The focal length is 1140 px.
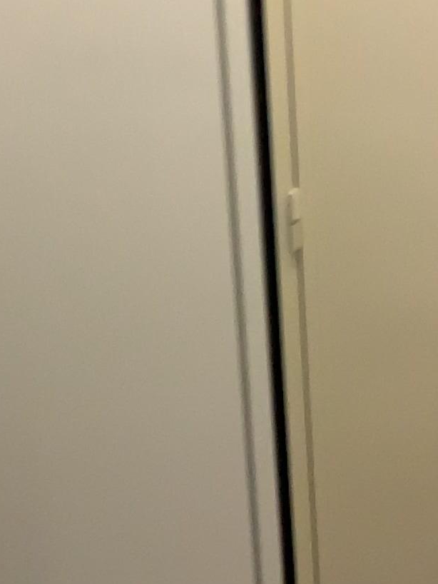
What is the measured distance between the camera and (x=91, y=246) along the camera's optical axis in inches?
65.1

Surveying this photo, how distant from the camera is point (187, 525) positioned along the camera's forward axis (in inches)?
71.3

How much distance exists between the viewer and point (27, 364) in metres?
1.73

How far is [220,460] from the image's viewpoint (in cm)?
177

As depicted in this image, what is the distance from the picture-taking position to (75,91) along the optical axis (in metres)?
1.57

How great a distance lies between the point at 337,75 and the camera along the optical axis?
1.56 m

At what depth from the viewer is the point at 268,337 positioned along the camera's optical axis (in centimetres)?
177

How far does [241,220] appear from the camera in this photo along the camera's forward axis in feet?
5.64

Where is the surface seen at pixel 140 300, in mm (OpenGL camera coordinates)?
(-116, -11, -1681)

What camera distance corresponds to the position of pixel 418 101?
1.57 m
